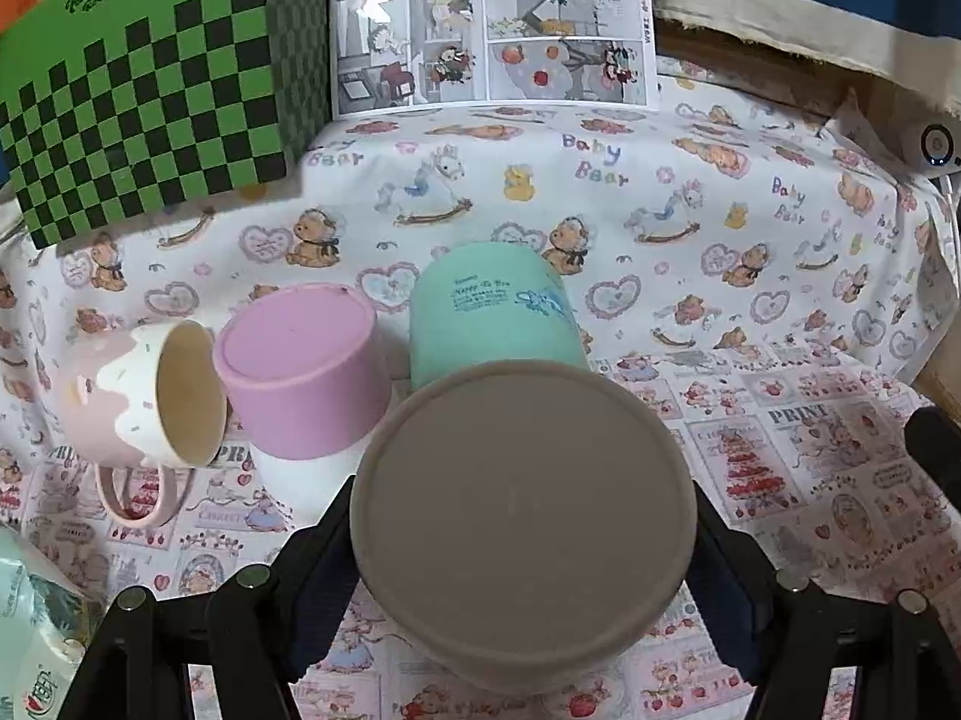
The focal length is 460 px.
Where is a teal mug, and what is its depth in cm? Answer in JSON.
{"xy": [485, 303], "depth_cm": 20.1}
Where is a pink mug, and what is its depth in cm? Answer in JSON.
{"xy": [138, 397], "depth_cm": 16.7}
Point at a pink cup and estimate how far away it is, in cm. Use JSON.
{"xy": [301, 370], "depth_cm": 13.4}
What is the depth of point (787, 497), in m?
0.221
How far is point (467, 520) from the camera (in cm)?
9.2
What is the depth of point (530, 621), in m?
0.075
